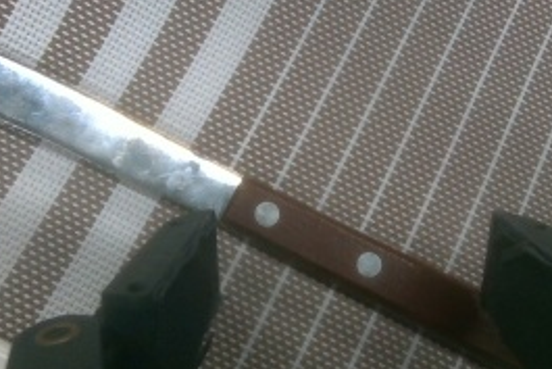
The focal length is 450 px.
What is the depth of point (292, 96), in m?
0.13
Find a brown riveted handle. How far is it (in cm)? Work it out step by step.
Pixel: (432, 299)
Endpoints: (368, 301), (393, 251)
Apparent span = sqrt((393 - 368)^2 + (301 - 251)^2) = 56 px
Physical span: about 1.4 cm
Depth = focal length * physical span / apparent span = 450 * 1.4 / 56 = 11.2 cm
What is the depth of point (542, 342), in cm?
7.7
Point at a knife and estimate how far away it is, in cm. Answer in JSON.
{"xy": [392, 280], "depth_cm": 11.5}
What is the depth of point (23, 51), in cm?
12.1
